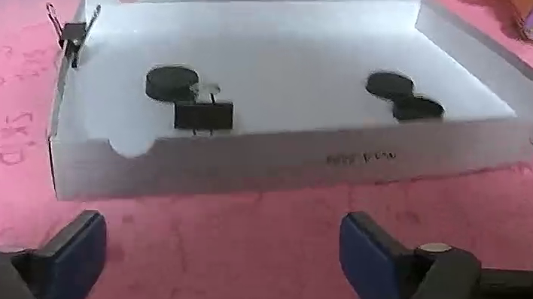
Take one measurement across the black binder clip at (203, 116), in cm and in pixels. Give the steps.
True span ≈ 3.3 cm
Edge pixels: (174, 116), (232, 116)
Span in the image = 232 - 174 = 58 px
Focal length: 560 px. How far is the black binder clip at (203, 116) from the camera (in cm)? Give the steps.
Depth = focal length × true span / span in the image = 560 × 3.3 / 58 = 31.9 cm
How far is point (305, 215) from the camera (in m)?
0.258
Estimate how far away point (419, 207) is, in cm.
26.8
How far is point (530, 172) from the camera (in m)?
0.297
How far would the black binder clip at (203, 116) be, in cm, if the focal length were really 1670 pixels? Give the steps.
Depth = focal length × true span / span in the image = 1670 × 3.3 / 58 = 95.0 cm
